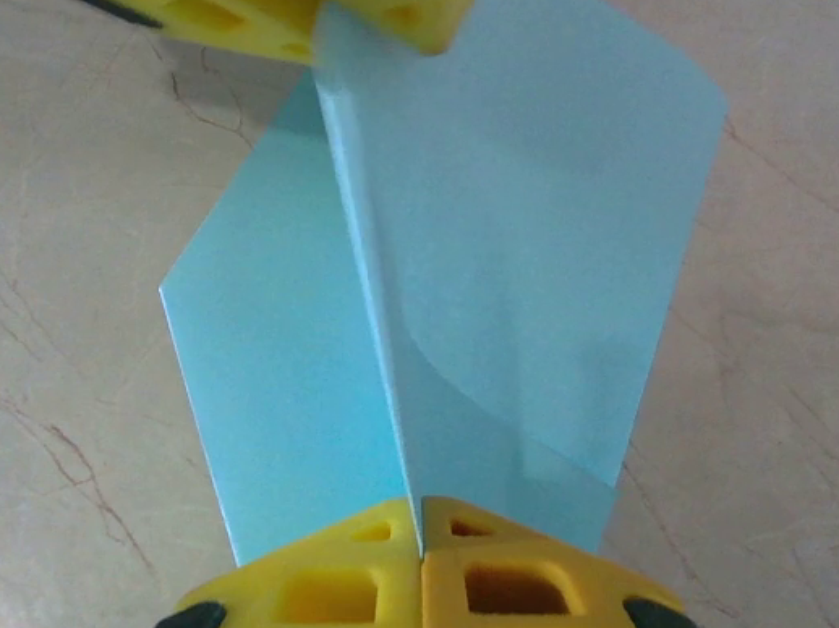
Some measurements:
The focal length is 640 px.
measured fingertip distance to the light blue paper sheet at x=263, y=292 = 6.0cm.
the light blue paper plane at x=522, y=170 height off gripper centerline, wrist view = Up: 3.4cm.
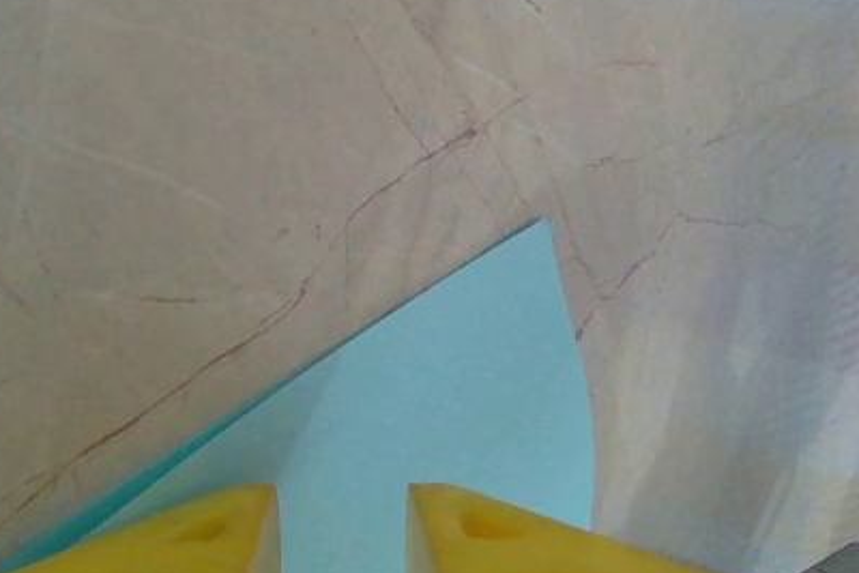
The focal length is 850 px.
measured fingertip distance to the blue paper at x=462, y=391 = 3.9cm.
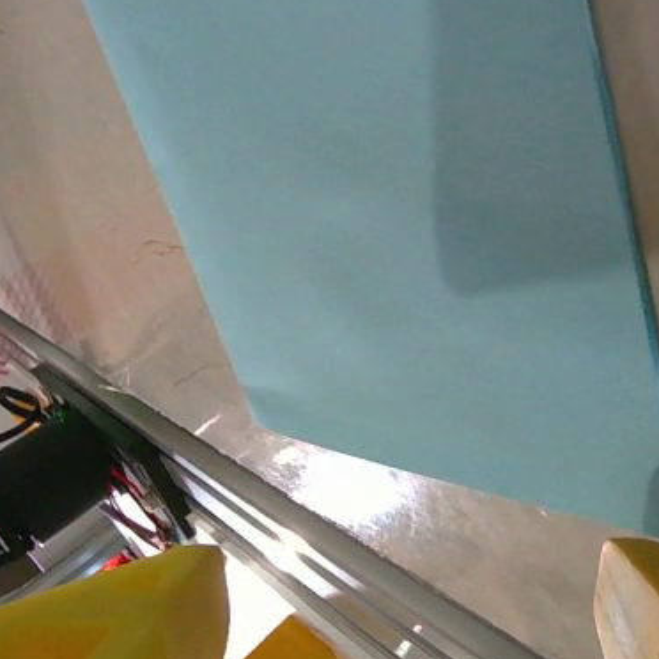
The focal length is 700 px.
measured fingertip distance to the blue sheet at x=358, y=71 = 6.9cm.
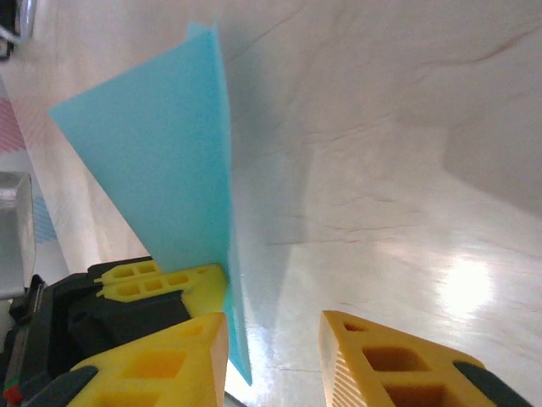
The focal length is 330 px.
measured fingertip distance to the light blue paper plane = 9.9cm.
